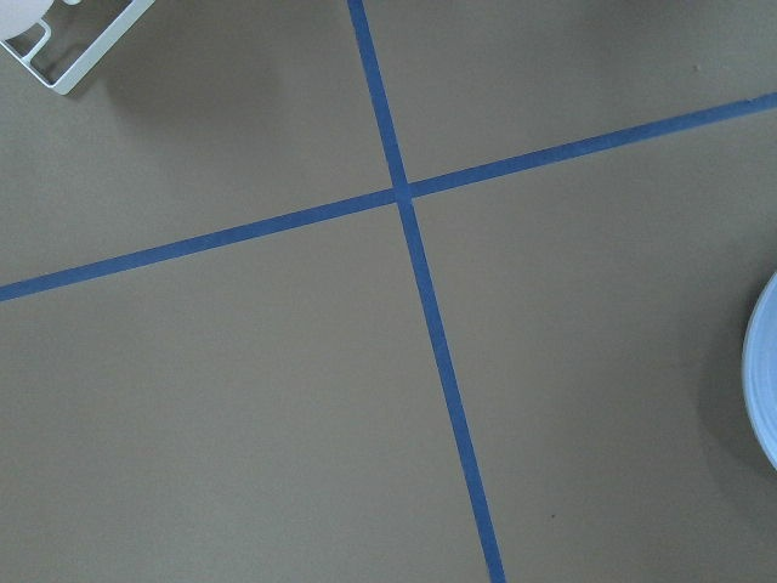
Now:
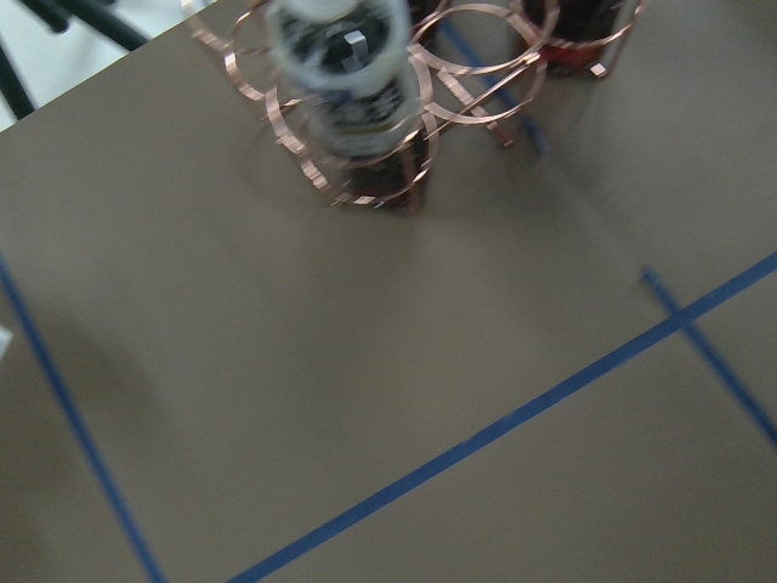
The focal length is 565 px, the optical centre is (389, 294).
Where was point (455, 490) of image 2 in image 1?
[724, 143]
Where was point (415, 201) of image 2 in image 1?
out of view
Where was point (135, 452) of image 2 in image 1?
[402, 18]
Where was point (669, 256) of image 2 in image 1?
out of view
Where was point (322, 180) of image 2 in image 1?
out of view
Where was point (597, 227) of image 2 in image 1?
out of view
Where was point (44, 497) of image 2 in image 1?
[291, 38]
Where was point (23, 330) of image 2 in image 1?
out of view
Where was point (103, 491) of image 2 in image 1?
[359, 49]
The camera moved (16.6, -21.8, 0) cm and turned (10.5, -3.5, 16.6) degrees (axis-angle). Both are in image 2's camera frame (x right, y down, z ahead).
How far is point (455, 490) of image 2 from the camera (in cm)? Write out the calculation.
Same point in image 1: (724, 143)
Lens distortion: small
With the camera's turn undone = (724, 143) rotated by (-10.5, 3.5, -16.6) degrees = (712, 153)
Parallax in y = 153 - 490 = -337 px
Pixels from centre = 153 - 294 = -141 px
Depth = (focal length * move down - pixels from centre * move ahead) / parallax = (565 * (-21.8) - (-141) * 0) / (-337) = (-12317 - 0) / (-337) = -12317 / (-337) = 36.5 cm
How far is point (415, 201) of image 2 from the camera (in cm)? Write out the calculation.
Same point in image 1: out of view, so can't triangulate
Depth by eye ≈ 39.8 cm
